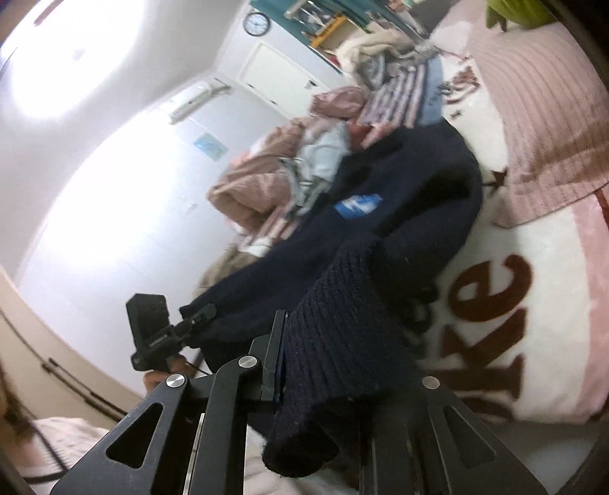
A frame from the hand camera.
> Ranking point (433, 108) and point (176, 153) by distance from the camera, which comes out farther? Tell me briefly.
Point (176, 153) is further away.
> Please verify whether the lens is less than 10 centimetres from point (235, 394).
Yes.
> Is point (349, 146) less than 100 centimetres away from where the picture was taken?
Yes.
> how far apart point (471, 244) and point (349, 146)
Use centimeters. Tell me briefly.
The distance is about 41.3 centimetres.
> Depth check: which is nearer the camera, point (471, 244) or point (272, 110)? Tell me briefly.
Point (471, 244), by the look of it.
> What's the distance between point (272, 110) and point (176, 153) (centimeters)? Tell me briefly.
It's about 176.4 centimetres.
